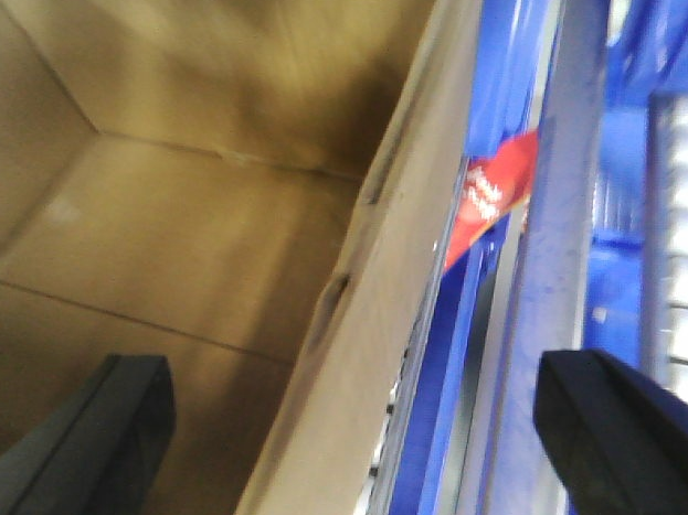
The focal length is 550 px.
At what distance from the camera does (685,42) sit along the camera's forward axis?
1.267ft

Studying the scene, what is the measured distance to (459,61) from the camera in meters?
0.207

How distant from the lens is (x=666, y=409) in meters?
0.083

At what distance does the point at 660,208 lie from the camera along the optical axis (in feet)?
1.243

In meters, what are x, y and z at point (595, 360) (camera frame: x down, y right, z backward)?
(0.019, 0.045, -0.100)

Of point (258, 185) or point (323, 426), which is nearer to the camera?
point (323, 426)

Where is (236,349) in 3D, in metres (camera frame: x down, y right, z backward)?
(0.056, -0.066, -0.338)

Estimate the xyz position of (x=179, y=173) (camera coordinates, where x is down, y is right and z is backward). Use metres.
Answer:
(-0.065, -0.127, -0.419)

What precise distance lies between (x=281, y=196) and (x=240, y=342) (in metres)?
0.116

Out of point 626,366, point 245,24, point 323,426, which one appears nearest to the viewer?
point 626,366

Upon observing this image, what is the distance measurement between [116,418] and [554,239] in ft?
0.959

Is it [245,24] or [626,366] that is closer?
[626,366]

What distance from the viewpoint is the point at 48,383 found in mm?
341

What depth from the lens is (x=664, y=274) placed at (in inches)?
13.97

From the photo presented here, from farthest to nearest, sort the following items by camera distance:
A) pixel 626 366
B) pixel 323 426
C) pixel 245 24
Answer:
pixel 245 24
pixel 323 426
pixel 626 366

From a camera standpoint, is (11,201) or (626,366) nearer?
(626,366)

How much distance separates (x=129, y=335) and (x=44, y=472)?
0.290 meters

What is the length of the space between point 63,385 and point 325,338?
27.3 cm

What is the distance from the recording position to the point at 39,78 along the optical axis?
0.389m

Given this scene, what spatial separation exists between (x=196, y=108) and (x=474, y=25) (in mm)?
231

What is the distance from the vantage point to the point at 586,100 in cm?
37.6

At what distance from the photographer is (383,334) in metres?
0.239

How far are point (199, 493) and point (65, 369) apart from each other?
0.119m
